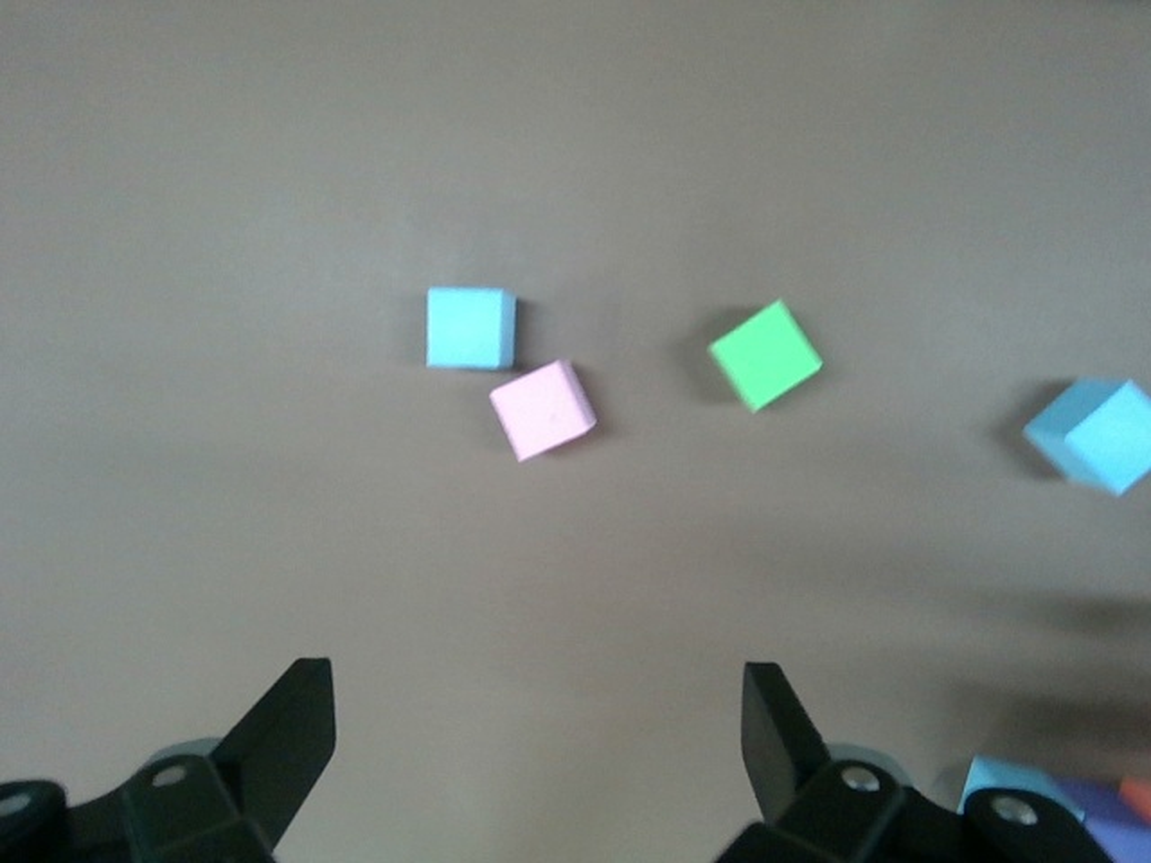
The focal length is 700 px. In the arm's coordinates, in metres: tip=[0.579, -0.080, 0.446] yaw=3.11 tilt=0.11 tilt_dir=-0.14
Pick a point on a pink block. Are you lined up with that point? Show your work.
Pink block: pixel (545, 412)
Spot straight below the gripper: (625, 469)
Offset right in the picture ≈ -0.059 m
Offset up in the picture ≈ 0.053 m
Picture right, in the arm's axes = (cos(yaw), sin(yaw)) = (cos(3.11), sin(3.11)) = (-1.000, 0.032)
Picture up, in the arm's axes = (-sin(yaw), cos(yaw)) = (-0.032, -1.000)
Move = offset right × picture right + offset up × picture up = -0.059 × (-1.000, 0.032) + 0.053 × (-0.032, -1.000) = (0.057, -0.055) m
New position = tip + move = (0.579, -0.080) + (0.057, -0.055) = (0.636, -0.135) m
Distance to move = √(0.057² + (-0.055)²) = 0.079 m
Lined up (within 0.02 m)? 0.079 ≥ 0.02, so no
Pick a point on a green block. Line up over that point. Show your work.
Green block: pixel (765, 355)
Spot straight below the gripper: (625, 469)
Offset right in the picture ≈ 0.111 m
Offset up in the picture ≈ 0.096 m
Picture right, in the arm's axes = (cos(yaw), sin(yaw)) = (cos(3.11), sin(3.11)) = (-1.000, 0.032)
Picture up, in the arm's axes = (-sin(yaw), cos(yaw)) = (-0.032, -1.000)
Move = offset right × picture right + offset up × picture up = 0.111 × (-1.000, 0.032) + 0.096 × (-0.032, -1.000) = (-0.114, -0.092) m
New position = tip + move = (0.579, -0.080) + (-0.114, -0.092) = (0.465, -0.172) m
Distance to move = √((-0.114)² + (-0.092)²) = 0.146 m
Lined up before moving (within 0.02 m)? 0.146 ≥ 0.02, so no
